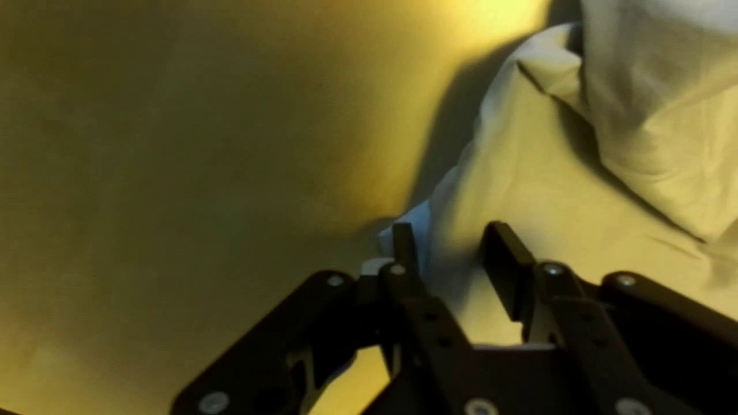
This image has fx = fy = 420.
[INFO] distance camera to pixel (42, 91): 15 cm
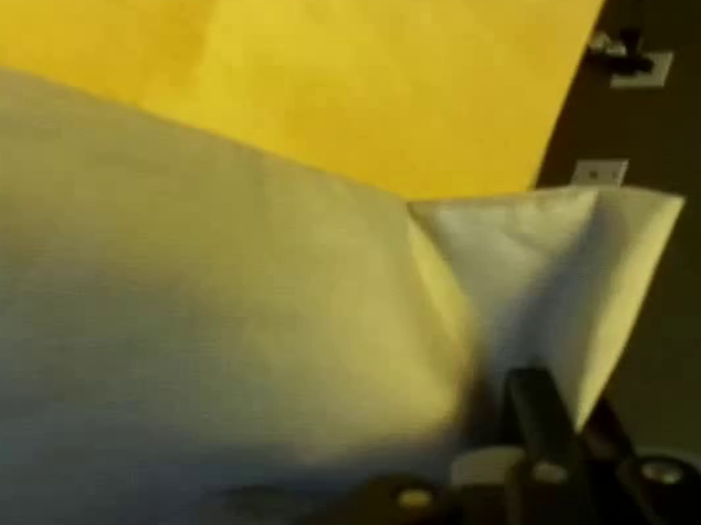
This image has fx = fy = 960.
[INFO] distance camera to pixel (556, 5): 31 cm
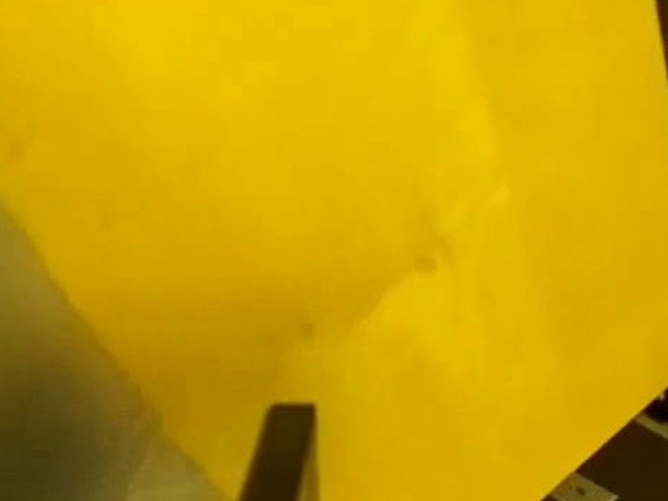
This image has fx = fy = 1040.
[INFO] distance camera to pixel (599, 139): 35 cm
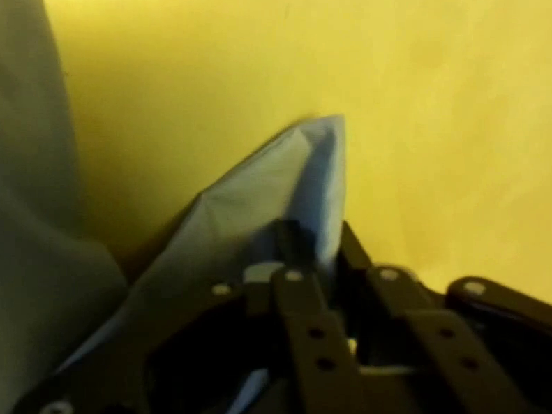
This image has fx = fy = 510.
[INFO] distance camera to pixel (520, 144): 22 cm
